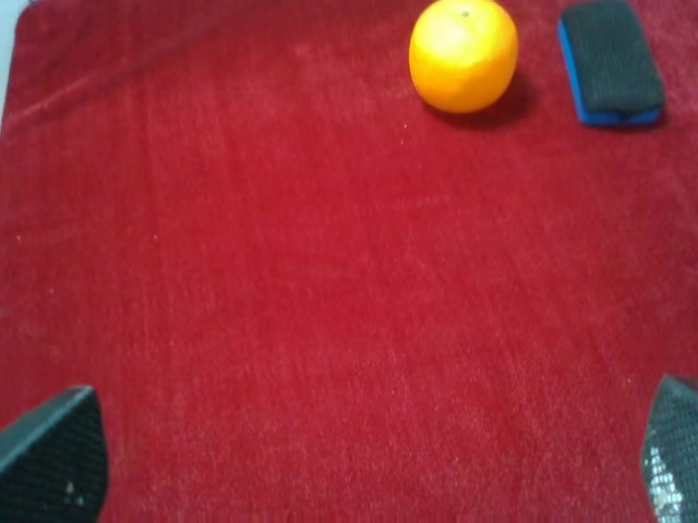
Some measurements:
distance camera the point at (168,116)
19.6 in.

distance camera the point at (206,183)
18.2 in.

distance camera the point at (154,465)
14.2 in.

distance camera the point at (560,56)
20.2 in.

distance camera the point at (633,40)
18.8 in.

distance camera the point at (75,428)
4.3 in.

